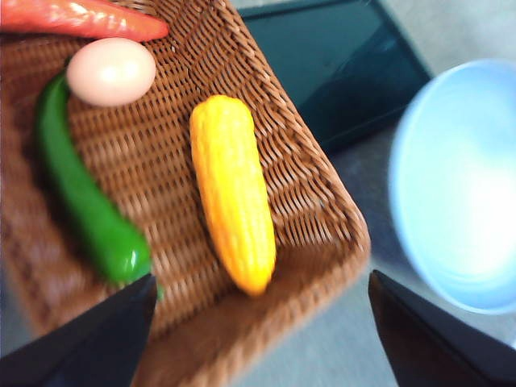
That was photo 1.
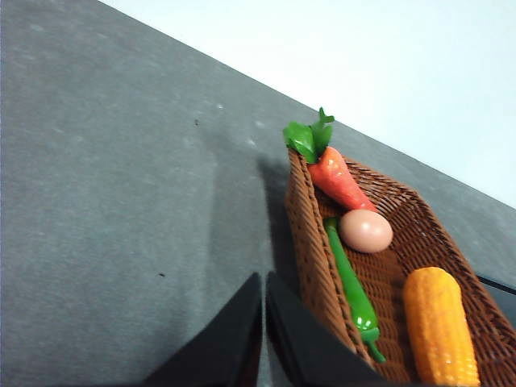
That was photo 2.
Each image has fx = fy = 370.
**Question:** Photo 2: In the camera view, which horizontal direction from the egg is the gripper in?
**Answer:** left

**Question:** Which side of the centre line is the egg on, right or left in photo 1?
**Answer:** left

